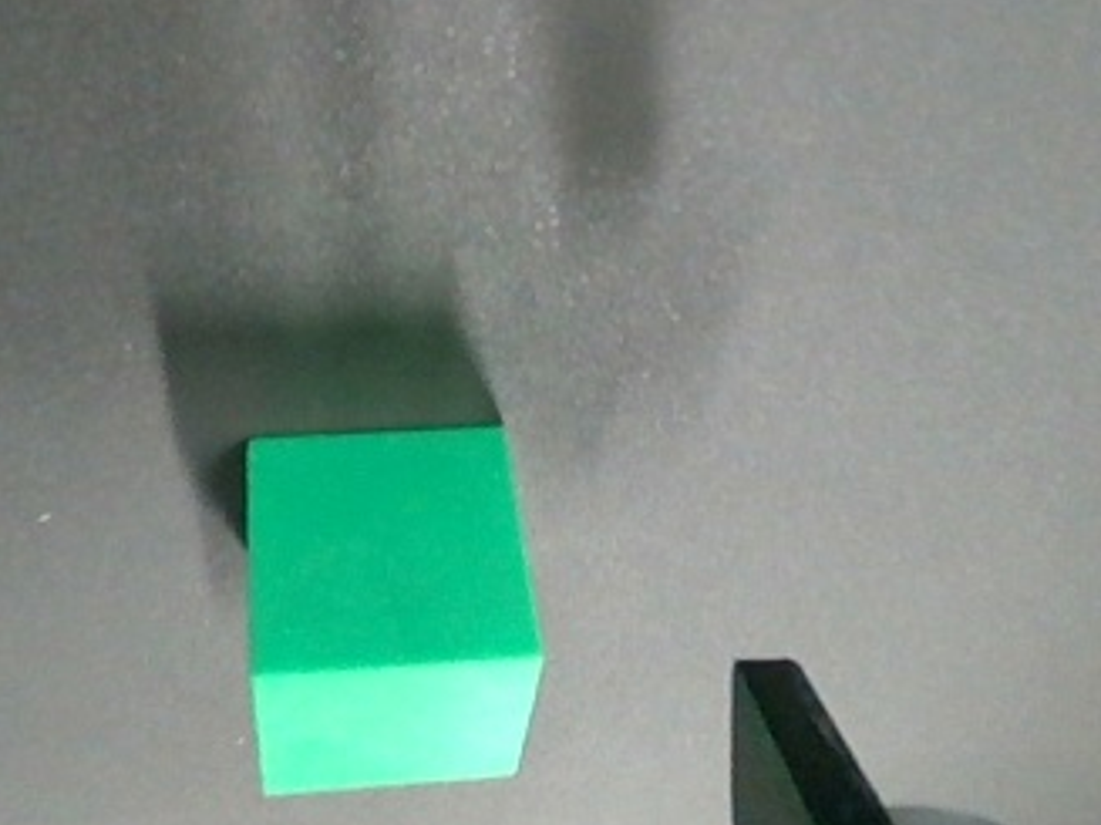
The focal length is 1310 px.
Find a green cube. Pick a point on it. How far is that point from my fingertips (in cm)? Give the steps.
Where the fingertips would meet: at (356, 750), depth ~ 16.4 cm
Green cube: at (395, 628), depth ~ 15.7 cm
Ahead = object depth - fingertip depth = 15.7 - 16.4 = -0.7 cm
Right of the fingertips ~ 0.5 cm
Down from the fingertips ~ -1.8 cm
Straight-line distance = sqrt(ahead**2 + right**2 + down**2) = sqrt((-0.7)**2 + 0.5**2 + (-1.8)**2) = 2.0 cm
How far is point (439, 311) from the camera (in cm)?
15.8
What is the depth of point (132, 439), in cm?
16.9
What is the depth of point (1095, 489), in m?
0.20
